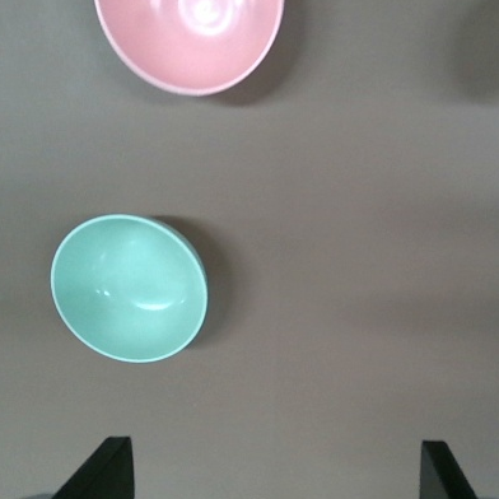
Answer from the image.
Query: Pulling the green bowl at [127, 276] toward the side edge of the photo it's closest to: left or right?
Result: Left.
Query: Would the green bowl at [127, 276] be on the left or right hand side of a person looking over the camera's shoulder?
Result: Left.
